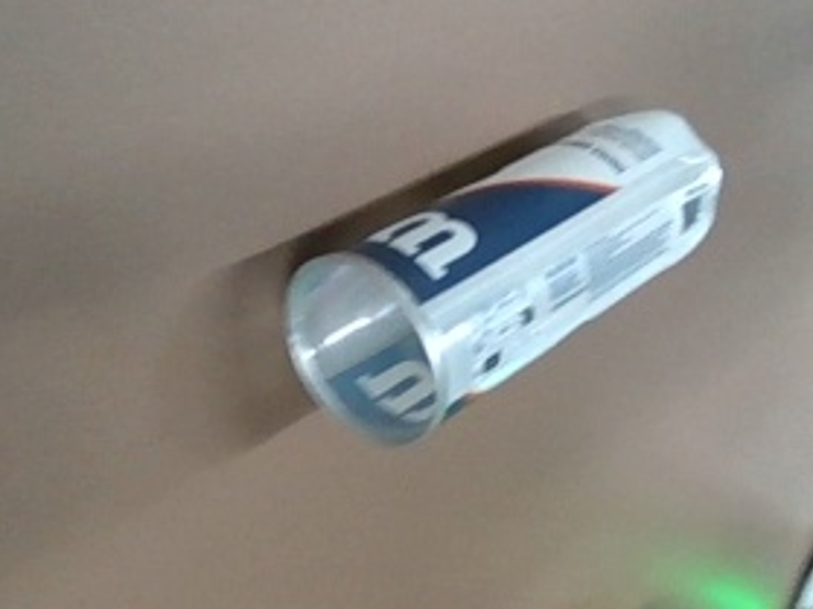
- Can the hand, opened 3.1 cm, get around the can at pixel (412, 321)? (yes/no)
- No.
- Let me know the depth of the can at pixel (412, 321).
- 0.396 m.
